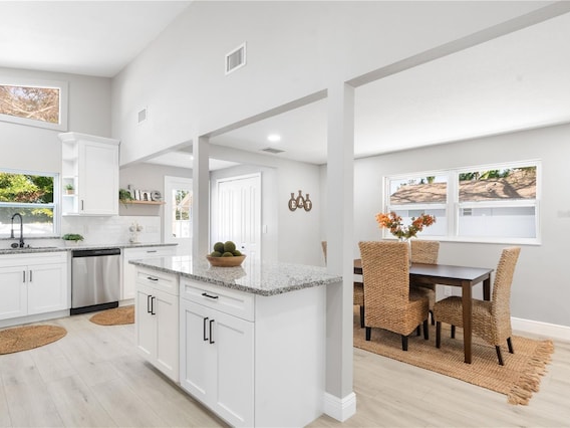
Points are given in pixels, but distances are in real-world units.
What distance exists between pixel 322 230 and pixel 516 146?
332cm

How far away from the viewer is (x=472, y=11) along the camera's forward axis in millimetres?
1690

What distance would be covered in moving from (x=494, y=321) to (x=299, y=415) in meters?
2.01

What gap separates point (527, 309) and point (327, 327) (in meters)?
3.21

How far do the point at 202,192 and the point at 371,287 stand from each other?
6.46 feet

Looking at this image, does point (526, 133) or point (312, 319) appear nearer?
point (312, 319)

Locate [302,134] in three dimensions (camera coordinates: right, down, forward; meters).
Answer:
(0.22, -1.02, 4.39)

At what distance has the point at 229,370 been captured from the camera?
78.8 inches

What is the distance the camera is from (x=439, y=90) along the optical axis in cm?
303

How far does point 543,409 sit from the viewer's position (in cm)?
239

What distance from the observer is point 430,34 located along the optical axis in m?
1.82

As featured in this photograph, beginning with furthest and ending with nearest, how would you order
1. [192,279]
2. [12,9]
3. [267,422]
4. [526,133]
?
[526,133]
[12,9]
[192,279]
[267,422]

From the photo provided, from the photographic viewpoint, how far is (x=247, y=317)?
1.88 metres

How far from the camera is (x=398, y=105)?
341 centimetres

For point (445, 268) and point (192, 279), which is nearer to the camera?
point (192, 279)

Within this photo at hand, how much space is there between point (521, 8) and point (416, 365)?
2.68 m

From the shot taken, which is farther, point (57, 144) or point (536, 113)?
point (57, 144)

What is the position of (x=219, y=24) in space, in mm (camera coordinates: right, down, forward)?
(-628, -1801, 3248)

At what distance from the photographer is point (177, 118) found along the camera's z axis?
3835 millimetres

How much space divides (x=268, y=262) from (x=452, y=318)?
1817 millimetres

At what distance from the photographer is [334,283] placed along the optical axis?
2.23 metres

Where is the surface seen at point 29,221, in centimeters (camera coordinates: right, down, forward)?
(-353, 10, 461)

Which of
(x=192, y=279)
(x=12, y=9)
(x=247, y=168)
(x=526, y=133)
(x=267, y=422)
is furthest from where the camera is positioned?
(x=247, y=168)
